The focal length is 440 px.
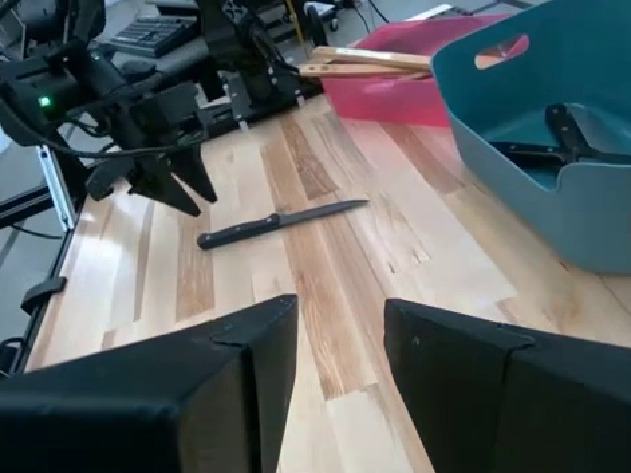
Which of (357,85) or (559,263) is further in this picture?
(357,85)

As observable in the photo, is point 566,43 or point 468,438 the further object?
point 566,43

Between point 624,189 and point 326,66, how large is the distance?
463 mm

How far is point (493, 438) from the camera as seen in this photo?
6.4 cm

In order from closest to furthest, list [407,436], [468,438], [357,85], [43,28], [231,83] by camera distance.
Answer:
[468,438], [407,436], [43,28], [357,85], [231,83]

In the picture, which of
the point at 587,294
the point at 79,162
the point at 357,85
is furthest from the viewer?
the point at 79,162

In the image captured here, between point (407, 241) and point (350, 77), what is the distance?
29.2 cm

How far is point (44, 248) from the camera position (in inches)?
99.50

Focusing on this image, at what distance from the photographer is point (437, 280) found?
0.383 m

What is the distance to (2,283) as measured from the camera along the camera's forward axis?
7.859 ft

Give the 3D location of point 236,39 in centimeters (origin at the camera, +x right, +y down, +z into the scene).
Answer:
(-12.3, -30.6, 67.1)

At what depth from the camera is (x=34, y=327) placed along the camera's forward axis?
0.522m

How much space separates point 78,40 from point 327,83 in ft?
1.103

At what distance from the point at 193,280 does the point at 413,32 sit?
1.708 feet

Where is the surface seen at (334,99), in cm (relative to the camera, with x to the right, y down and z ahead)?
(2.8, -20.5, 65.1)

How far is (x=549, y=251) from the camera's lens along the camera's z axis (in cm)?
37.0

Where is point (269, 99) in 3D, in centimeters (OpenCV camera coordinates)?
(-8.0, -23.8, 75.5)

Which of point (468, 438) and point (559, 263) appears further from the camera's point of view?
point (559, 263)

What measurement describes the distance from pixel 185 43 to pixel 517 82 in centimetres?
84.9

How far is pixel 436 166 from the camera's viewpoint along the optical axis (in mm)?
503

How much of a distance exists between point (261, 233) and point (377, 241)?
145mm

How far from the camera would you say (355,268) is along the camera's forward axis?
1.390 feet

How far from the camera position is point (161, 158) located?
1.501 ft
